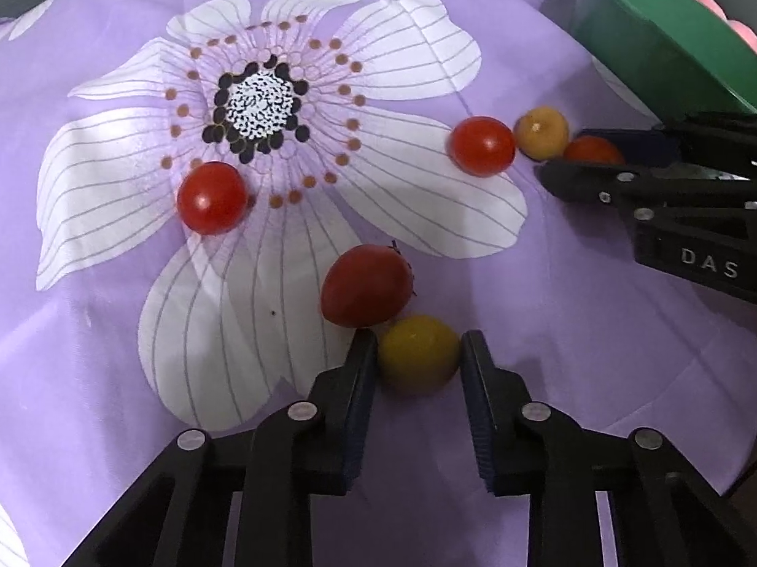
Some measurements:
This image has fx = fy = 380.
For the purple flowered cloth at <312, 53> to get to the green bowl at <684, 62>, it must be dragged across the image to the right.
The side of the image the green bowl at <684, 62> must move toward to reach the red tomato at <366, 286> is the left.
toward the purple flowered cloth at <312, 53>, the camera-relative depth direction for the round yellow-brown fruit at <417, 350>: farther
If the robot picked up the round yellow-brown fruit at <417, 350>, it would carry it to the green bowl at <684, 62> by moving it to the right in the frame.
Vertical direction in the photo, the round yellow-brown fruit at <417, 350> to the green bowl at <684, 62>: up.
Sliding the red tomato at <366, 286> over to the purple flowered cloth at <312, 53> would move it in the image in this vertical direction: up.
